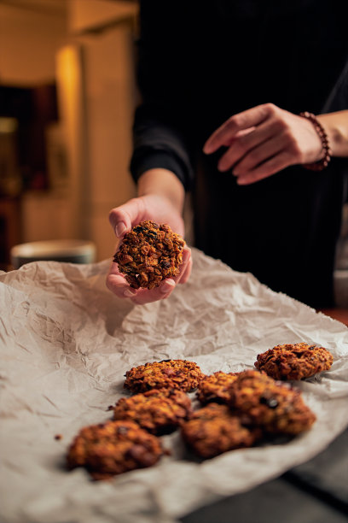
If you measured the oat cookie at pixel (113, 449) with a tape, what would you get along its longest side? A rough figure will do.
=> approximately 7 centimeters
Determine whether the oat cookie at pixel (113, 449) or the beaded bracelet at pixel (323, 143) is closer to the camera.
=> the oat cookie
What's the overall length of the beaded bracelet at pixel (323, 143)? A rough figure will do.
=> approximately 7 centimeters
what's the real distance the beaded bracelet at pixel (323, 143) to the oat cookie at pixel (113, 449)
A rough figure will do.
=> approximately 48 centimeters
